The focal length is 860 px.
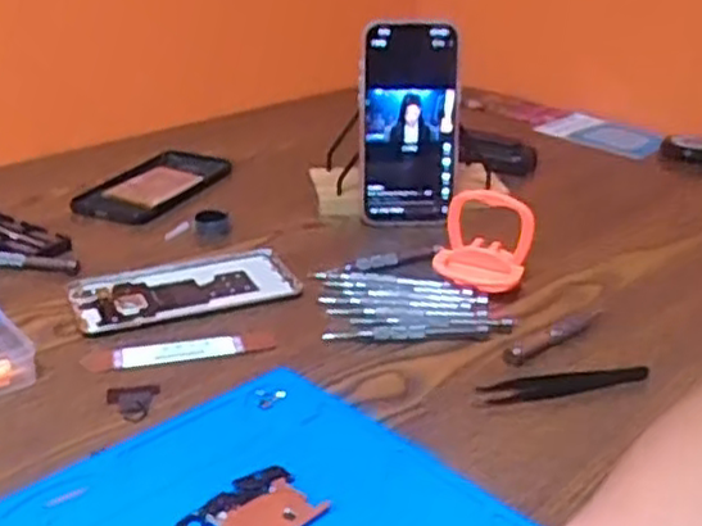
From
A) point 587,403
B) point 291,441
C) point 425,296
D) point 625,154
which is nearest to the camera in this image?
point 291,441

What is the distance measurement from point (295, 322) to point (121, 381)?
4.88 inches

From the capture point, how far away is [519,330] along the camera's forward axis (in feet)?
1.85

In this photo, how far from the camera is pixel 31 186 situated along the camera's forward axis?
0.80 meters

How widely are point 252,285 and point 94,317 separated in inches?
4.45

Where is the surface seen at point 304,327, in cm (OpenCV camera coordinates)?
(-3.1, 4.3, 56.8)

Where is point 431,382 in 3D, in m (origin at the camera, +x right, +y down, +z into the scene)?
(0.048, 0.071, 0.513)

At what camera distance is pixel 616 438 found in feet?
1.58

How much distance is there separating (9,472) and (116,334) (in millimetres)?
136

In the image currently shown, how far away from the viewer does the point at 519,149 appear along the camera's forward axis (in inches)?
33.56

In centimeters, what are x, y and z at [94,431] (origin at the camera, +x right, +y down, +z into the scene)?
(-13.9, 9.1, 46.3)

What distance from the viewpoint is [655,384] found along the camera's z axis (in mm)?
524

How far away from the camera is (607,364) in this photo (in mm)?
535

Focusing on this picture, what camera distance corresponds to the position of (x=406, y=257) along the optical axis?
0.66 m

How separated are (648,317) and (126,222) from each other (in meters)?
0.42

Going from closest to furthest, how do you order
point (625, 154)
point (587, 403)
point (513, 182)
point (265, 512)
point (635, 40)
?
point (265, 512)
point (587, 403)
point (635, 40)
point (513, 182)
point (625, 154)

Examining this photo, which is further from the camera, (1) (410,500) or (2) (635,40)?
(2) (635,40)

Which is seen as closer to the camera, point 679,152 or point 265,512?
point 265,512

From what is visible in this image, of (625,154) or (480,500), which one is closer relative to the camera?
(480,500)

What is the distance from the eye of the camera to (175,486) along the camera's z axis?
1.375 ft

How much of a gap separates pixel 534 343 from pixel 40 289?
34.4 centimetres

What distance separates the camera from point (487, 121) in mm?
1054

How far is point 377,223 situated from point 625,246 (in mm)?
201
